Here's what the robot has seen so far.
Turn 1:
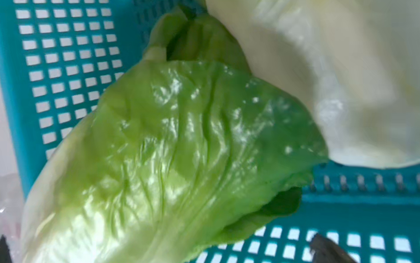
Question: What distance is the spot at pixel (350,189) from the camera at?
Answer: It's roughly 21 centimeters from the lens.

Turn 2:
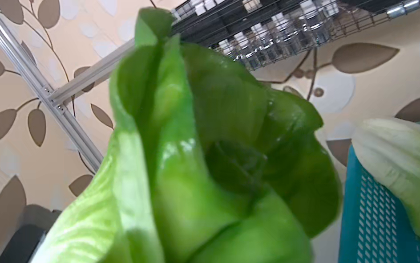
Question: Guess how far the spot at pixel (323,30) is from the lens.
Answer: Its depth is about 34 centimeters.

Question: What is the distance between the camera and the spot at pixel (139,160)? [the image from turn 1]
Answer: Looks like 11 centimeters.

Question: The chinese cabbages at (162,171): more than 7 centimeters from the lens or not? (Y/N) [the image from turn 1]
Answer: Y

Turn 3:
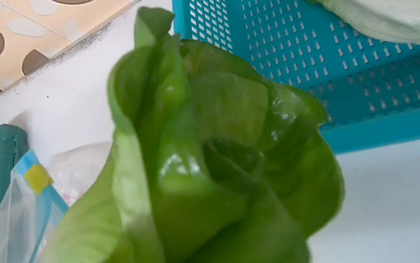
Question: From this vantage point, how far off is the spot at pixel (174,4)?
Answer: The depth is 33 centimeters.

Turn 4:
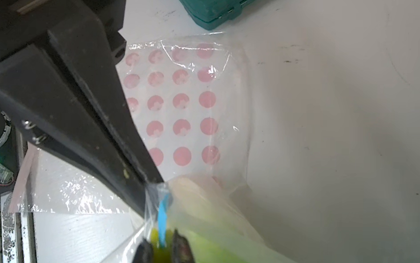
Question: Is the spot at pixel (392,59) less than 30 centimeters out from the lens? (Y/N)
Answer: N

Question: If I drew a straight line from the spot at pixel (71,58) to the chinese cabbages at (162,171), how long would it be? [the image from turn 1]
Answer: It comes to 15 centimeters.

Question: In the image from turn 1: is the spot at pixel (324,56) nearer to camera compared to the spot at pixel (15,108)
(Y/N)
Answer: Y

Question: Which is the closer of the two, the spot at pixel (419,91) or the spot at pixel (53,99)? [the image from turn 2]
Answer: Should be the spot at pixel (419,91).

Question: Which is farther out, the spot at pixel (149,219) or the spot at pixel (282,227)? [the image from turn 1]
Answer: The spot at pixel (282,227) is further away.

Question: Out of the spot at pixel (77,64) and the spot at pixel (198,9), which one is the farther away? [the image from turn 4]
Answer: The spot at pixel (198,9) is more distant.

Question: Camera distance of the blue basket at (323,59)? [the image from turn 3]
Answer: About 35 centimeters.

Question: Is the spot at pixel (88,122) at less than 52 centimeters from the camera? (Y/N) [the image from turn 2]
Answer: N

